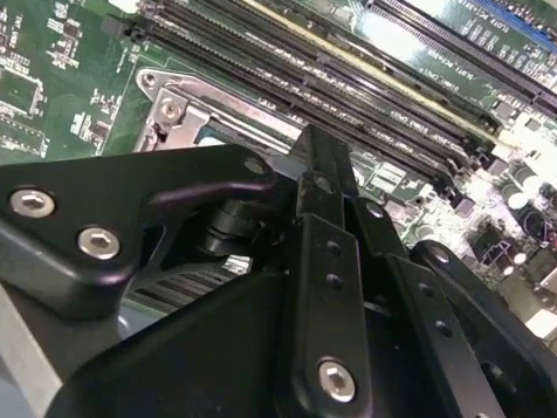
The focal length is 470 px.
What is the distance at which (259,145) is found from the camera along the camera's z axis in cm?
19.4

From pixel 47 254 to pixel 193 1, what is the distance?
0.409ft

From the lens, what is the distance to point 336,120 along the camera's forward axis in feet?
0.609

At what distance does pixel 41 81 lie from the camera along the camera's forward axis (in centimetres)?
18.3

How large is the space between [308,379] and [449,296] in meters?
0.060

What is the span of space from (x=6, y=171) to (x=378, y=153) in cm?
14.6

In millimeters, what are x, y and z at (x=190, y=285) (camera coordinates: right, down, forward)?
(-44, 38, 236)

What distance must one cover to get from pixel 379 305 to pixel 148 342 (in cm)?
5.1

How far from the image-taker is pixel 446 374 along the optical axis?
75 mm

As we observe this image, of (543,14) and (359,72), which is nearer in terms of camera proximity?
(543,14)

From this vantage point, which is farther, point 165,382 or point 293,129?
point 293,129

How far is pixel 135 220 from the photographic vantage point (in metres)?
0.080

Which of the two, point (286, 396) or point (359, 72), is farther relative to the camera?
point (359, 72)

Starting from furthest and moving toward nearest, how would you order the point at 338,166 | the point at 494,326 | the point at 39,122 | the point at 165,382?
the point at 39,122
the point at 338,166
the point at 494,326
the point at 165,382

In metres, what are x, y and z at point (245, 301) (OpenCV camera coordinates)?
(-0.006, 0.016, 0.081)

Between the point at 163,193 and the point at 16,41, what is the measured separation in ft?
0.429

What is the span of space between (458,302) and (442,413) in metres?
0.044

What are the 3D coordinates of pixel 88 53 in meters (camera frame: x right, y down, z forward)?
(-0.074, -0.060, 0.176)

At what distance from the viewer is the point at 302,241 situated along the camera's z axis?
92 mm

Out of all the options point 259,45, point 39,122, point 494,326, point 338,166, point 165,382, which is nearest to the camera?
point 165,382

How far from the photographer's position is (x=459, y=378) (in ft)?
0.246

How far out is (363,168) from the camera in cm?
20.1

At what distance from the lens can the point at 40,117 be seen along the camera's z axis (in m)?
0.191
